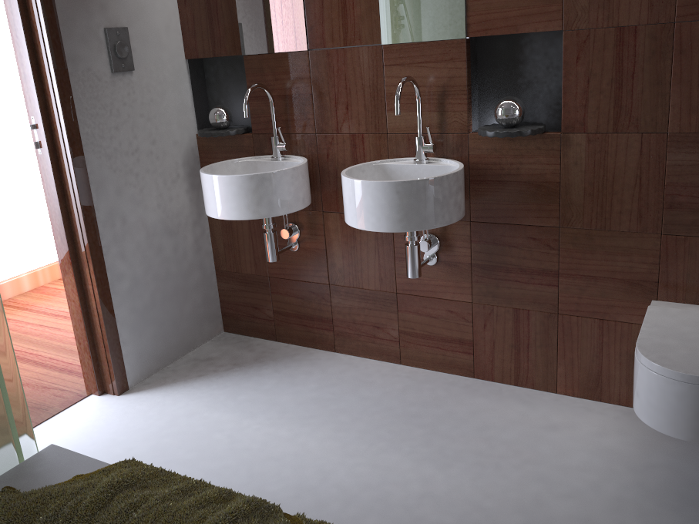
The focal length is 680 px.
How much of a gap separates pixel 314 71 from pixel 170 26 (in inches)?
26.9

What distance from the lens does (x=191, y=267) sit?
120 inches

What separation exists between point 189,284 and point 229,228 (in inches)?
12.2

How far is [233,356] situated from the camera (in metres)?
3.03

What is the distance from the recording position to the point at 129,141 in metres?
2.68

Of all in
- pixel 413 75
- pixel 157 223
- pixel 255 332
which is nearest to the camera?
pixel 413 75

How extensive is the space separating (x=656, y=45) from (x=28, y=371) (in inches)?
110

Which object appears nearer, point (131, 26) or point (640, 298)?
point (640, 298)

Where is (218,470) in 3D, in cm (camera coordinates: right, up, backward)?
(-43, -68, -222)

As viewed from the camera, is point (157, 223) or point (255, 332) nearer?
point (157, 223)

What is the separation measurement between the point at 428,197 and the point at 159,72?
4.38 feet

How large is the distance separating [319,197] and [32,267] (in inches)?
89.6

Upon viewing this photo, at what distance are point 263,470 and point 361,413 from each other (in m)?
0.45

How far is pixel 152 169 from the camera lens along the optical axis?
2803 mm

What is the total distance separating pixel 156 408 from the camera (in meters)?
2.64

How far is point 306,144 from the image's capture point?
8.95 feet

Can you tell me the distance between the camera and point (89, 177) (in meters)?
2.53

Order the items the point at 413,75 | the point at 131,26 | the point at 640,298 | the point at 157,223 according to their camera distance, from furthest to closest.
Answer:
the point at 157,223
the point at 131,26
the point at 413,75
the point at 640,298

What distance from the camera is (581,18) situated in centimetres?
209

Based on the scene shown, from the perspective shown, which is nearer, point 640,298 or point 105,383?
point 640,298

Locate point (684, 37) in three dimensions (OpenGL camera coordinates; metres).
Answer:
(0.96, 0.65, -1.97)

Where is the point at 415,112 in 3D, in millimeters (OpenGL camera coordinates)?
(238, 537, -2454)

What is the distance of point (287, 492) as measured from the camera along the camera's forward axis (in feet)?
6.86
